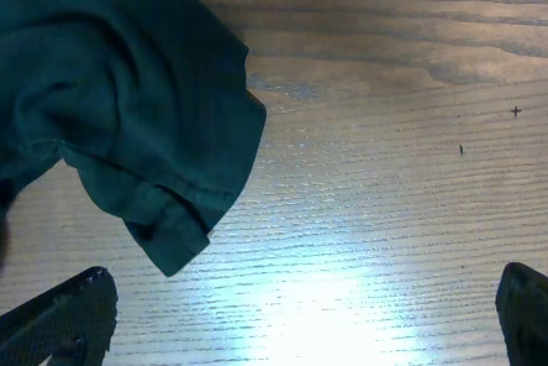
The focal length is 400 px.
Move the end effector until it points at the garment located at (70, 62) — how far in each direction, sideways and vertical (mm)? Answer in a sentence.

That's 102 mm to the left and 26 mm up.

How far does the hand have to reach forward to get level with the garment (mm)? Tell me briefly.

Approximately 108 mm.

